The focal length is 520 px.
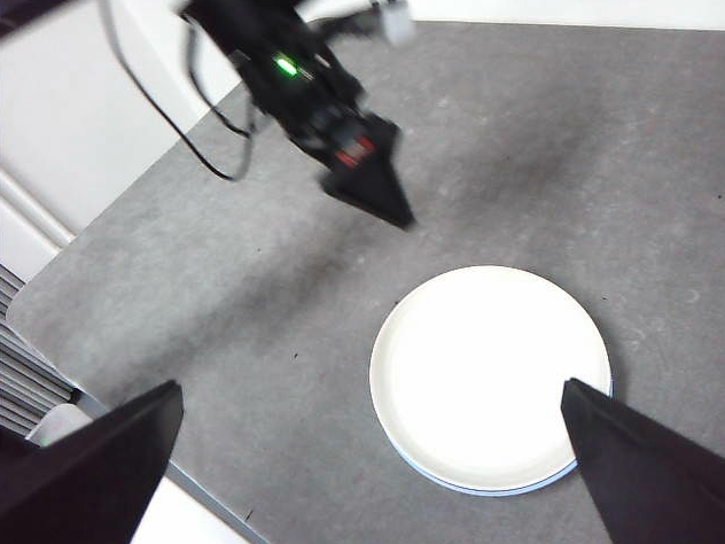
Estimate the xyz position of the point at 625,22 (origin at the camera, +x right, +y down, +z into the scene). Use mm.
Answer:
(360, -342, 704)

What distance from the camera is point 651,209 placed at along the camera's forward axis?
1.710ft

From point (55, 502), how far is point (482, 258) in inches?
19.83

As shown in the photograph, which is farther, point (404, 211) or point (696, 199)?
point (696, 199)

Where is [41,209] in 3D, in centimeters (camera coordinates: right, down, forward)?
(-81.5, -15.9, 133.7)

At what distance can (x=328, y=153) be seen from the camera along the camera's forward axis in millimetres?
372

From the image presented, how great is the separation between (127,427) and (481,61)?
0.77 meters

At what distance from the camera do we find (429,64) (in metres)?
0.79

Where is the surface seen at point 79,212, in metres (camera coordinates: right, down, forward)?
(-0.768, -0.161, 1.427)

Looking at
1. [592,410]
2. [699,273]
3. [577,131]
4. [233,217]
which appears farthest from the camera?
[233,217]

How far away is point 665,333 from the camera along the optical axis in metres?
0.45

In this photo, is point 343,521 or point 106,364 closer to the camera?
point 343,521

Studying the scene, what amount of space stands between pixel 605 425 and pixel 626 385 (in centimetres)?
37.9

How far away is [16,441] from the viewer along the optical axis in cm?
54.3

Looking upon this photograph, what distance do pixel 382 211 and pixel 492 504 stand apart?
0.810 ft

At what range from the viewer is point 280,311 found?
0.59 m

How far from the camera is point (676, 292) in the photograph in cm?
46.3

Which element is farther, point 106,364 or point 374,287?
point 106,364

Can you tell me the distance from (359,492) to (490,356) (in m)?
0.17

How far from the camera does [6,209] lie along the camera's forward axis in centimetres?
127.9

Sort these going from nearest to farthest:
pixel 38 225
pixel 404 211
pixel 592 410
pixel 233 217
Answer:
pixel 592 410 < pixel 404 211 < pixel 233 217 < pixel 38 225

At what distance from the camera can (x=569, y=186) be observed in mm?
571

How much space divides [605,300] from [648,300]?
3.6cm
